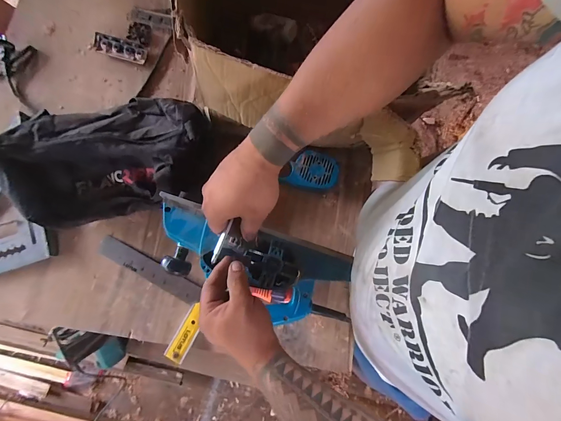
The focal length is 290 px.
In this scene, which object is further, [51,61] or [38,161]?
[51,61]

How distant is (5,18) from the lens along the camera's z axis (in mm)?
1583

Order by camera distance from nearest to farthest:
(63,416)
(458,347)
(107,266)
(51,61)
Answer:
(458,347) < (107,266) < (51,61) < (63,416)

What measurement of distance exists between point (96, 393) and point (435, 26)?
1.71m

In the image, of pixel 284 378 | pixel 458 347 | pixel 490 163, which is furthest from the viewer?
pixel 284 378

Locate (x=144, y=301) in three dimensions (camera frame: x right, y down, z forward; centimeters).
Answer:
(-26.9, 18.0, 57.1)

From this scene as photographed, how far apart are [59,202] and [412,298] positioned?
58.4cm

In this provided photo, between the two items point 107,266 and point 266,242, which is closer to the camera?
point 266,242

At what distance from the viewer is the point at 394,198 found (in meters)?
0.38

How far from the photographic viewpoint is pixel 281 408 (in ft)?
1.07

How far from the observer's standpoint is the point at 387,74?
1.005 feet

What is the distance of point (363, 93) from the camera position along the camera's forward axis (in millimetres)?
314

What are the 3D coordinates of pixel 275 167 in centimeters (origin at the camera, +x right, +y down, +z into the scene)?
(-0.6, -4.9, 33.1)

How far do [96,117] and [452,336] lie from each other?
65.8 centimetres

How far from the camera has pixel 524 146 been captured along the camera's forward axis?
176 mm

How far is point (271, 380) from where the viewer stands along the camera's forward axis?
1.108 feet

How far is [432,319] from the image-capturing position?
267 millimetres

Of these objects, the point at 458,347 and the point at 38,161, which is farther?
the point at 38,161

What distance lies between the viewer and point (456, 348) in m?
0.24

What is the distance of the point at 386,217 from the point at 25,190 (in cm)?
59.0

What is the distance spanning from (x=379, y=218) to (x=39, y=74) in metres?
0.77

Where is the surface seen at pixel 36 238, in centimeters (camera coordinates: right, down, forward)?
(-47.5, 5.5, 56.4)

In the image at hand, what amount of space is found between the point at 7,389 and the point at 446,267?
1780 millimetres
